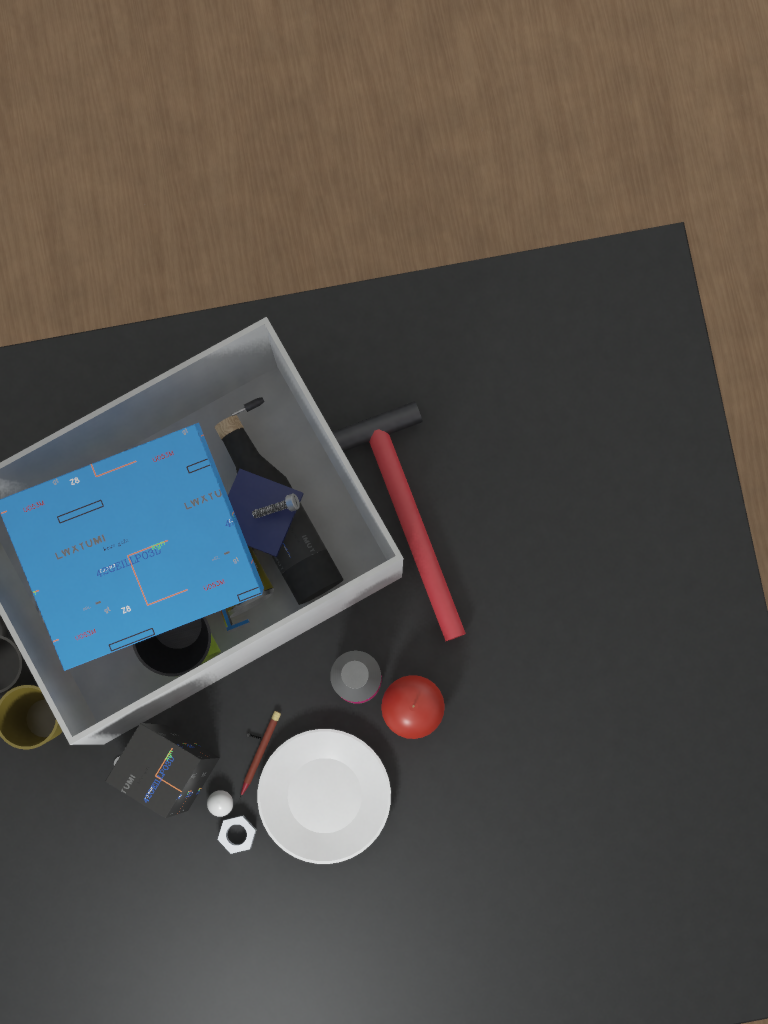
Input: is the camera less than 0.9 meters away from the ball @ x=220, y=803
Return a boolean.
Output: False
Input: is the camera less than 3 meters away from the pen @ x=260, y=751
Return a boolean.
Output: True
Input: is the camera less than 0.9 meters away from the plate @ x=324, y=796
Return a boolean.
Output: False
